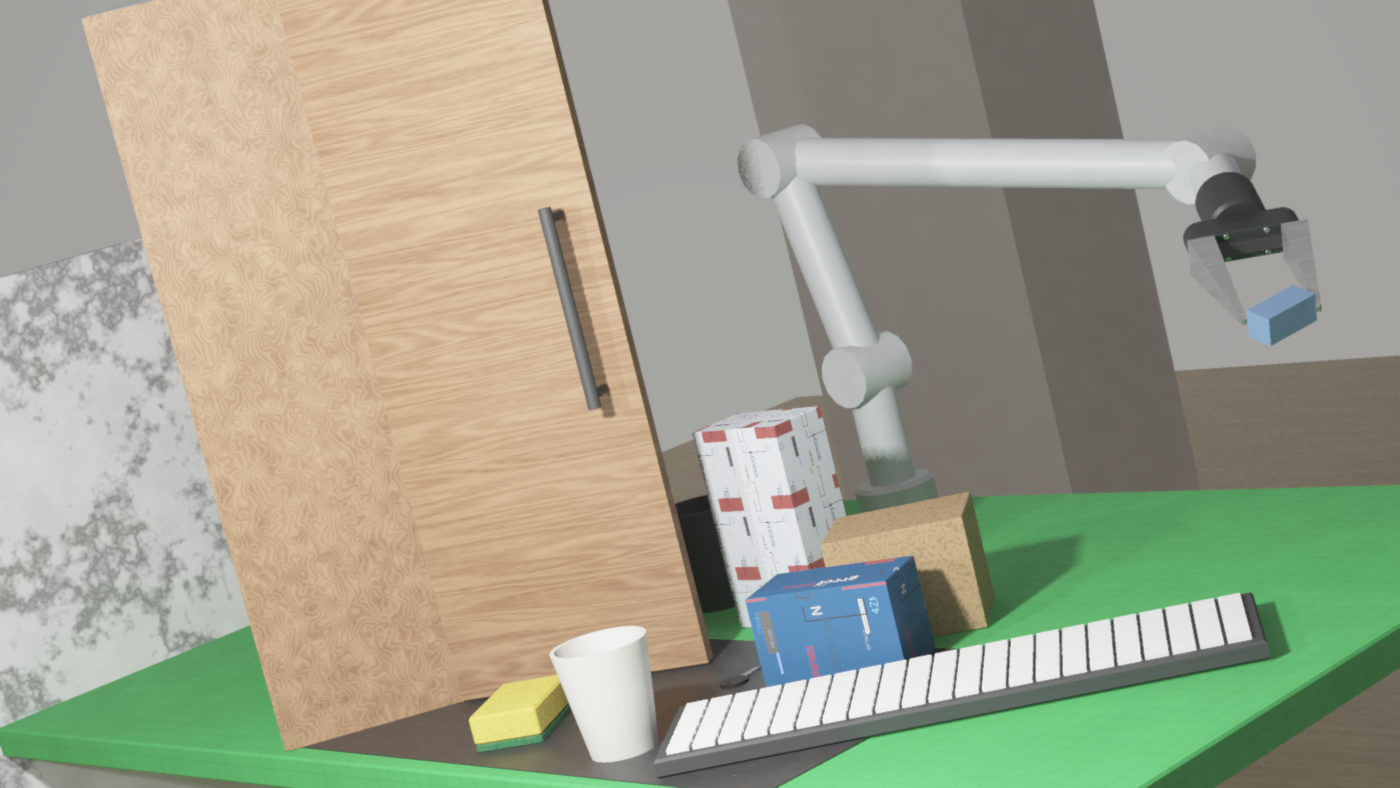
the keyboard at (964,684) camera distance - 1.9 meters
camera-to-box at (769,494) distance - 2.2 meters
true distance the box at (769,494) to pixel (250,45) - 0.6 meters
camera-to-cup at (610,691) distance - 1.9 meters
distance from camera to pixel (655,547) - 2.1 meters
